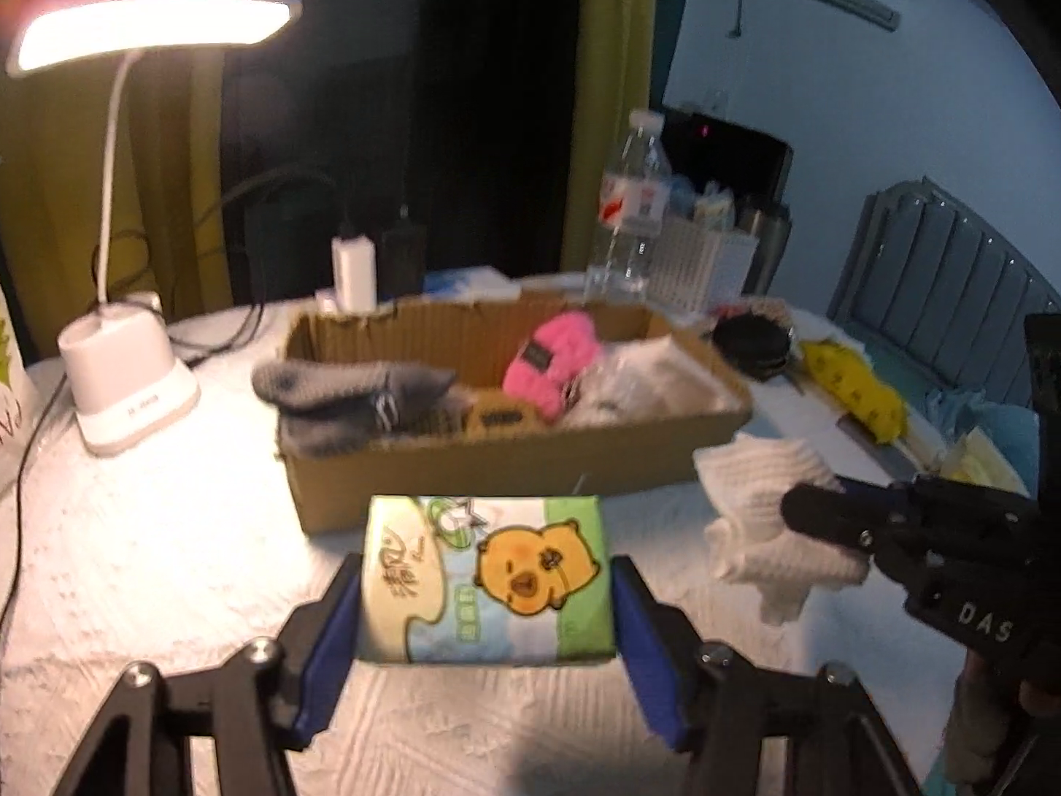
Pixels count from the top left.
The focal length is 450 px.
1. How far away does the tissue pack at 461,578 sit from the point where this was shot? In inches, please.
That's 4.1 in.
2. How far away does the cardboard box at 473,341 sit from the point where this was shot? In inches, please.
That's 11.6 in.
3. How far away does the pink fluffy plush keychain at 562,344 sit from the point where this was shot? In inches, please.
That's 10.8 in.
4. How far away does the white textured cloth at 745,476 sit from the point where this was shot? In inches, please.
That's 5.8 in.
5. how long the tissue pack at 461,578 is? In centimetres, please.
around 6.1 cm
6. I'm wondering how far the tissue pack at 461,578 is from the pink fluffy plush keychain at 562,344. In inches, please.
I get 8.0 in.
